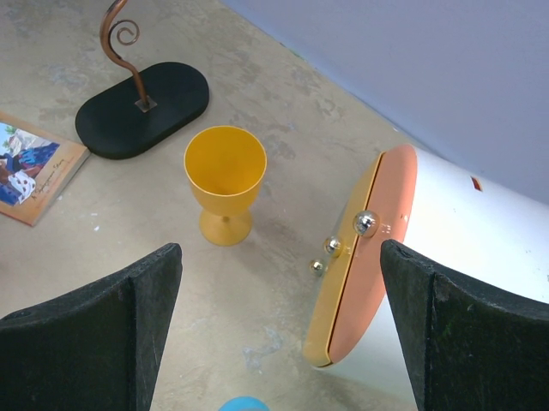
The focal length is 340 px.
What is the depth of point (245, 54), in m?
0.632
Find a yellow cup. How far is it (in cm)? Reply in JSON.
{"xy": [226, 157], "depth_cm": 38.8}
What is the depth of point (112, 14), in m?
0.377
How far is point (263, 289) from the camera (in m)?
0.457
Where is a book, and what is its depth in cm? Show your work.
Location: (40, 162)
Endpoints: (10, 215), (45, 131)
Apparent size = √((45 − 10)² + (215 − 131)²) = 91 px
Real size ≈ 13.2 cm
Depth = focal length × real size ÷ apparent size = 340 × 13.2 ÷ 91 = 49.3 cm
